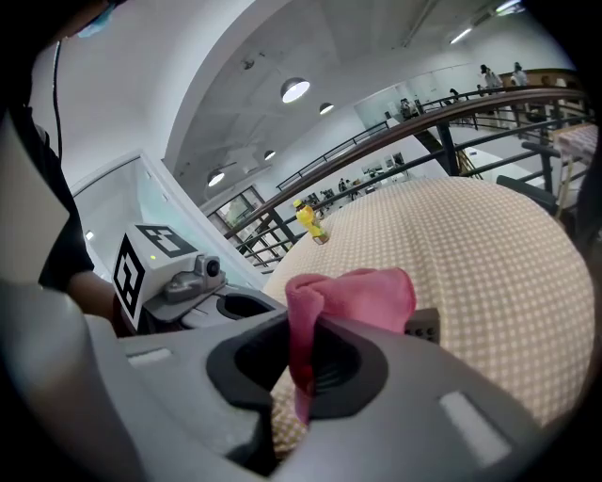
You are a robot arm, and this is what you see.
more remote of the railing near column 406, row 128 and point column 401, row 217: The railing near column 406, row 128
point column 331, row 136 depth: 545.0 cm
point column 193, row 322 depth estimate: 8.7 cm
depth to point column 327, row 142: 564.3 cm
